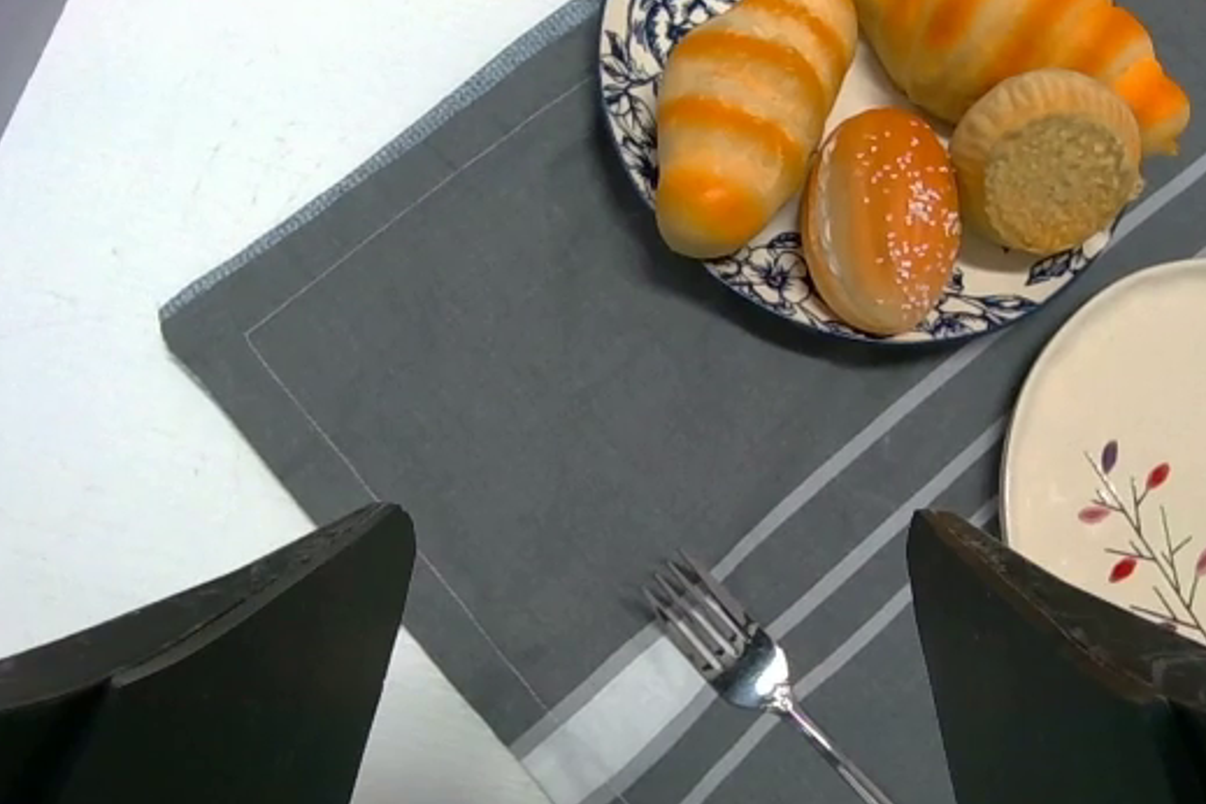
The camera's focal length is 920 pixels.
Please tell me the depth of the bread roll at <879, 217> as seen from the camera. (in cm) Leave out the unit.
30.2

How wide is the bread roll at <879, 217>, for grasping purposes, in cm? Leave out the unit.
5.3

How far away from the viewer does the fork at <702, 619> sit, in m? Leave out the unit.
0.318

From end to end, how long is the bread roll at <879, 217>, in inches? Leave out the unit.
3.1

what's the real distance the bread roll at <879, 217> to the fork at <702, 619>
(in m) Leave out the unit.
0.149

